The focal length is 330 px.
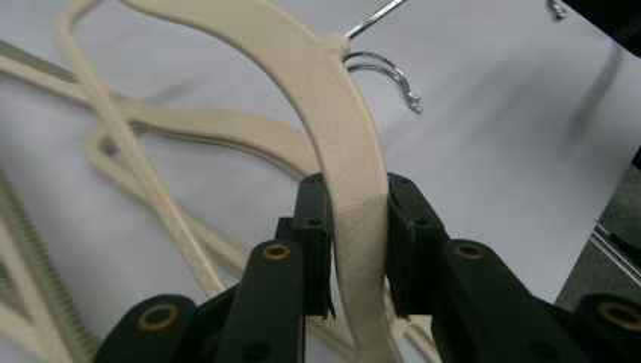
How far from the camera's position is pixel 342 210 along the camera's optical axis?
3.40 inches

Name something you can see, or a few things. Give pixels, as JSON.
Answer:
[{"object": "cream hanger", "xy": [333, 114]}]

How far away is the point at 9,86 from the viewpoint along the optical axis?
14.9 centimetres

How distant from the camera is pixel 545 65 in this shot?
254 mm

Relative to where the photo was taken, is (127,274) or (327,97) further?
(127,274)

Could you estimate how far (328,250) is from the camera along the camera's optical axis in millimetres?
78

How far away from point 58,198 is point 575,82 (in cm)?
33.9

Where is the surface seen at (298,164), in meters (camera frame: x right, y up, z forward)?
(-0.011, 0.009, 0.163)

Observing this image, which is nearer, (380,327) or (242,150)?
(380,327)

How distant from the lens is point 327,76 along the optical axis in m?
0.082

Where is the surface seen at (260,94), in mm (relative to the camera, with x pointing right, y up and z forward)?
(-33, 48, 180)

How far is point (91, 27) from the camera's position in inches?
6.80

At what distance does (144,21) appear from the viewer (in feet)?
0.602

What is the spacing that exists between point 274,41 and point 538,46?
0.274 meters

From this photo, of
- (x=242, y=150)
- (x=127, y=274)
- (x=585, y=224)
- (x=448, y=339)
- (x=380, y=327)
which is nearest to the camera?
(x=448, y=339)

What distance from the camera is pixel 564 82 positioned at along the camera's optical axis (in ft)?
0.822

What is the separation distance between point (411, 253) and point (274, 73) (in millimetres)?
54

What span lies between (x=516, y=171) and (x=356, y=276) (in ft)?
0.518
